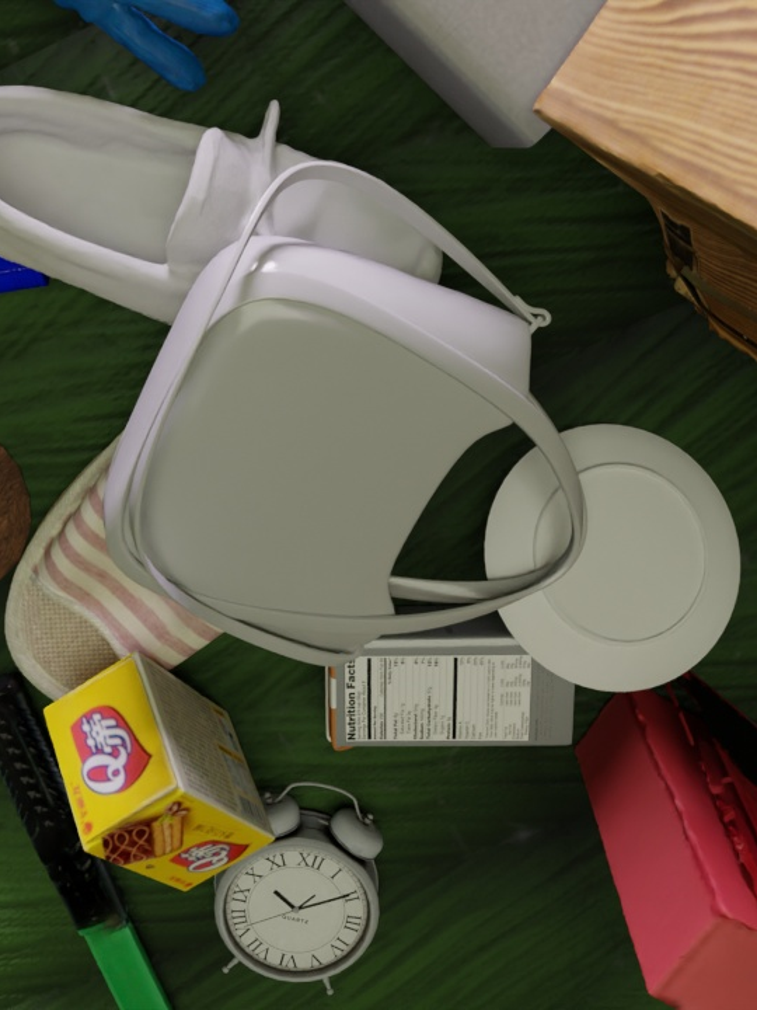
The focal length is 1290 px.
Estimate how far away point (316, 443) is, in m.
0.53
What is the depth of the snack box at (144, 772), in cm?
65.9
